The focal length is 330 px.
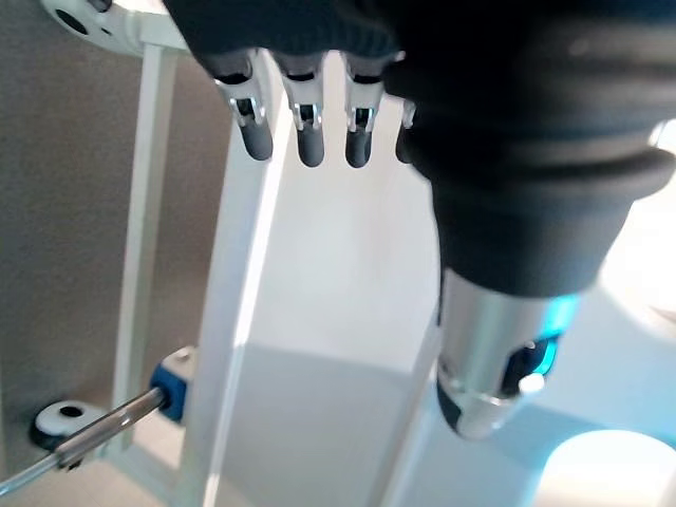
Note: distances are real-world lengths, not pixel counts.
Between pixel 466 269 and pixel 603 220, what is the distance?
0.072ft

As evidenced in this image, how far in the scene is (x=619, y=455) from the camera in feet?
0.551

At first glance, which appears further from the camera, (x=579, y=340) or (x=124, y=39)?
(x=124, y=39)

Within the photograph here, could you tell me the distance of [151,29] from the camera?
351 millimetres

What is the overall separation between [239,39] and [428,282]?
15.6 cm

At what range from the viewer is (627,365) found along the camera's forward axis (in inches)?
6.36

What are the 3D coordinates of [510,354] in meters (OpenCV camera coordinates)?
(0.034, 0.017, 0.068)

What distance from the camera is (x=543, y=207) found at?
50mm

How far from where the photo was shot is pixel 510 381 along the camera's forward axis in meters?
0.072

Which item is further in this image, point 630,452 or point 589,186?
point 630,452

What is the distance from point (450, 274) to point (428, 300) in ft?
0.446

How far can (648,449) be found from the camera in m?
0.163

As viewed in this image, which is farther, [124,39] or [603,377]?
[124,39]

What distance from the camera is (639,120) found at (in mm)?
45

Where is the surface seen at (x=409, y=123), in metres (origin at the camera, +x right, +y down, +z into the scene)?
(0.028, -0.066, 0.146)

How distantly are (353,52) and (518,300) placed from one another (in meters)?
0.059

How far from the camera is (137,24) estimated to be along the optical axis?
13.84 inches

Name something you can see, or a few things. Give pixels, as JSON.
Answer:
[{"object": "hospital bed", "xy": [238, 297]}]
